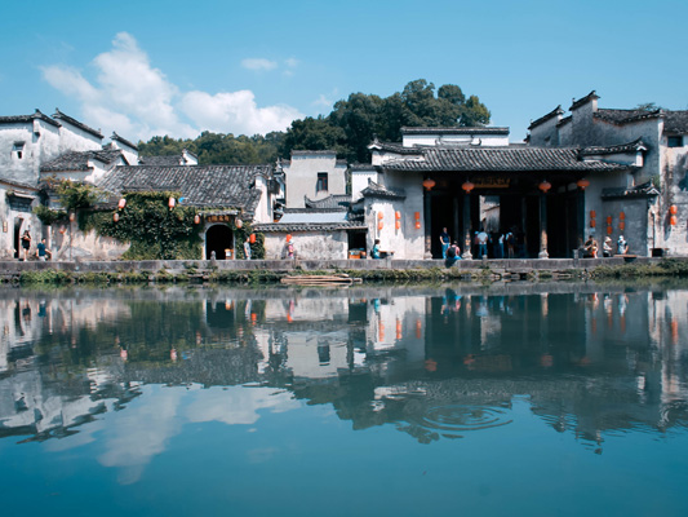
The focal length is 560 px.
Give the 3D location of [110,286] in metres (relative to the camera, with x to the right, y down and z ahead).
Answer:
(-8.05, 0.96, 19.33)

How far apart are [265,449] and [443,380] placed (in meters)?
2.39

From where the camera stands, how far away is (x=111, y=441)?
4667 mm

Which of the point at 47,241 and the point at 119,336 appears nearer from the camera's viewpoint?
the point at 119,336

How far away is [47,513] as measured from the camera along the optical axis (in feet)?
11.8

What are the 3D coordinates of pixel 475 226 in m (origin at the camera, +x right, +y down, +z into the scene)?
(6.31, -1.52, 26.58)

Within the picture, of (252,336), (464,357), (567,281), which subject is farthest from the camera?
(567,281)

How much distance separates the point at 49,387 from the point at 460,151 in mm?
19249

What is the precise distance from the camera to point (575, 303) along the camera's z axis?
1259cm

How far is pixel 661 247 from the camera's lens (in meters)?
22.3

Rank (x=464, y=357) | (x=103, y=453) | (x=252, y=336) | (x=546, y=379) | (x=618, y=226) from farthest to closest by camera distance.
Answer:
(x=618, y=226)
(x=252, y=336)
(x=464, y=357)
(x=546, y=379)
(x=103, y=453)

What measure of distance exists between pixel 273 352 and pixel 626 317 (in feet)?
22.1

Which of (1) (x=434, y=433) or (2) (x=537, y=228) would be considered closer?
(1) (x=434, y=433)

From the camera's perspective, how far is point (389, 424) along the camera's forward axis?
4.94m

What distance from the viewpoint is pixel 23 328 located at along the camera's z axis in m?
9.98

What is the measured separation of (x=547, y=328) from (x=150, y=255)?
17.6 m

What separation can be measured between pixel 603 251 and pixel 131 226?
61.9 ft

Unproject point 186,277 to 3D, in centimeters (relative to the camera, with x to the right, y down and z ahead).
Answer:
(-584, 69, 2075)

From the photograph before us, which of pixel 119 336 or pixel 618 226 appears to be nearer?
pixel 119 336

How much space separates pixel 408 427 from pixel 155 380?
3168 millimetres

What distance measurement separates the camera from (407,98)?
49.9 m

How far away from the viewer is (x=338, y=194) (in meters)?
34.2

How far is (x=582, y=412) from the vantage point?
510 centimetres
